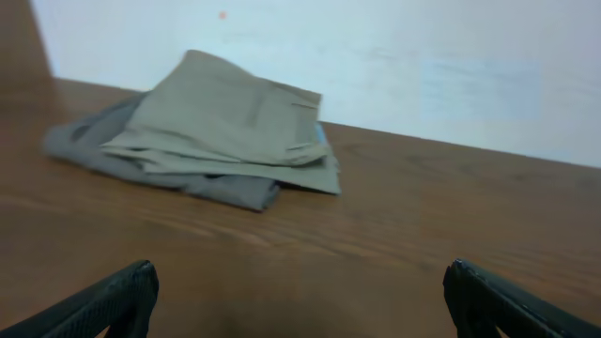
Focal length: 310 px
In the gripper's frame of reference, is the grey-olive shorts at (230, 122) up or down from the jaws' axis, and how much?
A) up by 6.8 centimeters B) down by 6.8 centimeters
B)

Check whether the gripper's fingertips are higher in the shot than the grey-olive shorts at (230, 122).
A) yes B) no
B)

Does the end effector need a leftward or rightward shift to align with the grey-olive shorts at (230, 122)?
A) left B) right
A)

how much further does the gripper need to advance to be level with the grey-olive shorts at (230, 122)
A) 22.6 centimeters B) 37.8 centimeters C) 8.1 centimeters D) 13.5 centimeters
B)

